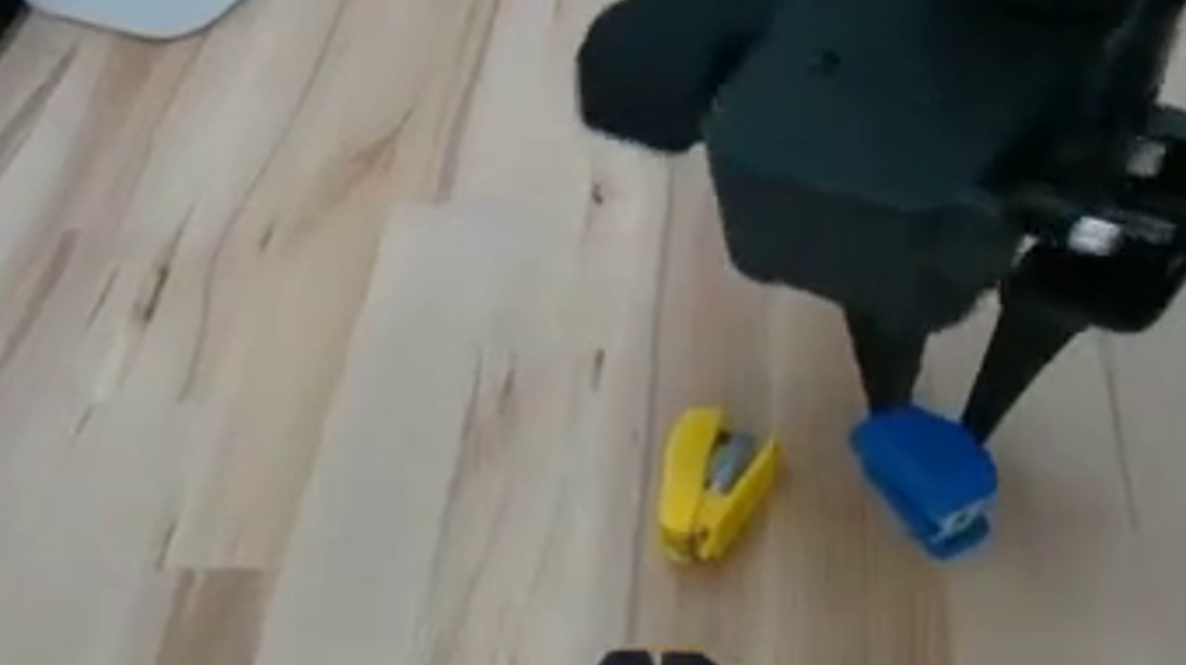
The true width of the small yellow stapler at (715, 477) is 1.0 in.
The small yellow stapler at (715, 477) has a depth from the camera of 11.4 in.
